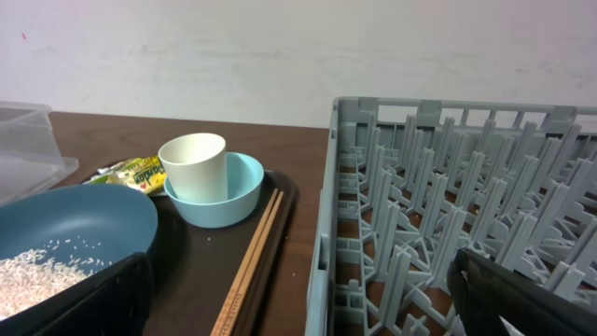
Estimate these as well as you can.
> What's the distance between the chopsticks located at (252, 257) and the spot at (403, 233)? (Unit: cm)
Approximately 16.3 cm.
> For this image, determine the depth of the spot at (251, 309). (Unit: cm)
Approximately 26.4 cm.
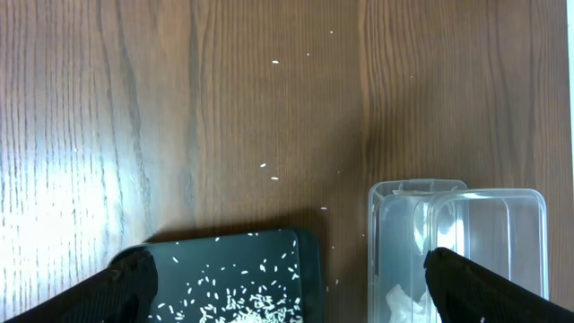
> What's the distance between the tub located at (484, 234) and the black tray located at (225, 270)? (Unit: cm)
Approximately 29.4 cm.
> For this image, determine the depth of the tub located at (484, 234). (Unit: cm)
Approximately 33.3 cm.
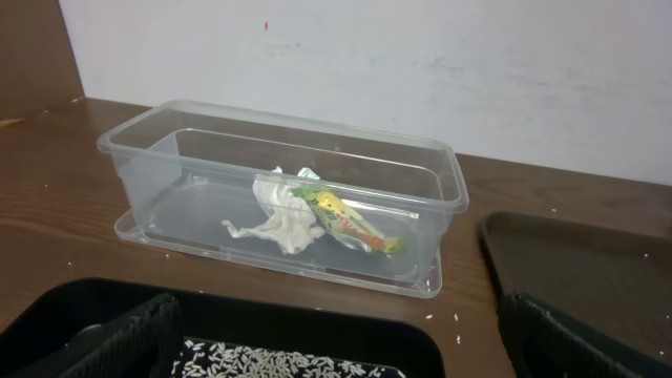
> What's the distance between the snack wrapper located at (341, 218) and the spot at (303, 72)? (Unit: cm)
Approximately 34.8 cm.
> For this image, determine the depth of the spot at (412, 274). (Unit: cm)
Approximately 32.6 cm.
